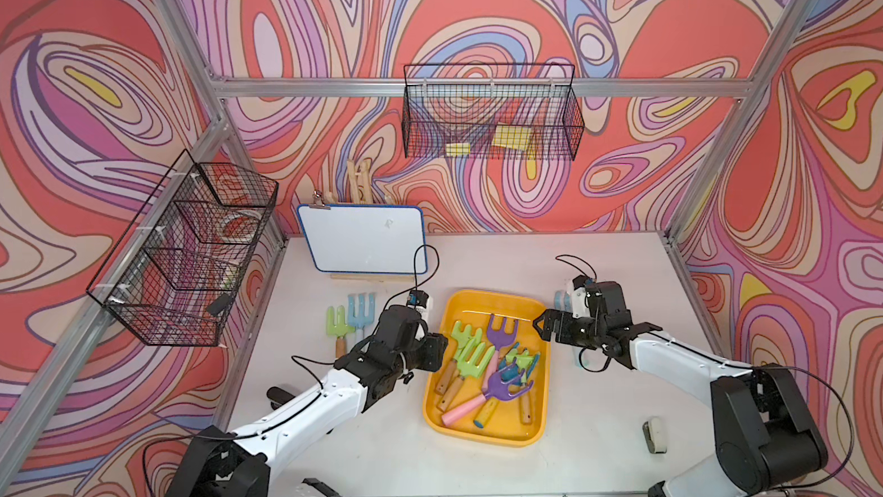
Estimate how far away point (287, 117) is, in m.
0.98
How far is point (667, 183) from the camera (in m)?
1.14
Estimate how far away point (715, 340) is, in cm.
105.0
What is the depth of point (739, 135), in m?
0.98
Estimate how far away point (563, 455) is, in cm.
84.0
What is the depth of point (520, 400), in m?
0.89
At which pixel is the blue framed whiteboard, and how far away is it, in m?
(386, 231), 0.985 m
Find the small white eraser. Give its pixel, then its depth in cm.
(655, 432), 82.7 cm
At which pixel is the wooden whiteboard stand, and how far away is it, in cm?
(334, 276), 109.6 cm
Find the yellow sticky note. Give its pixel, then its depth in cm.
(512, 137), 91.2 cm
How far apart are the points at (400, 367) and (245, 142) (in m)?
0.73
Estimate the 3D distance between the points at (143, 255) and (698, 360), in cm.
86.6
